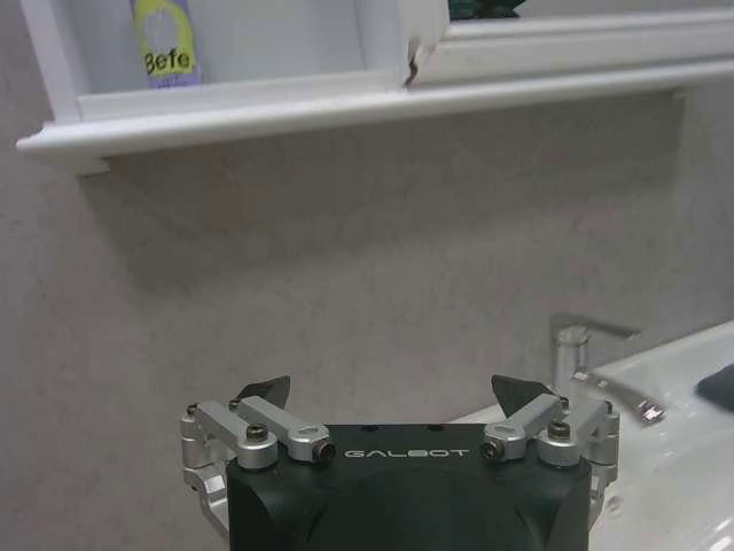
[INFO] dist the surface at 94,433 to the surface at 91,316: 0.13 meters
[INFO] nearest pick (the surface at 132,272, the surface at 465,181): the surface at 132,272
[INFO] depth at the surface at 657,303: 0.73 meters
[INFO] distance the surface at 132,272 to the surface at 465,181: 0.40 meters
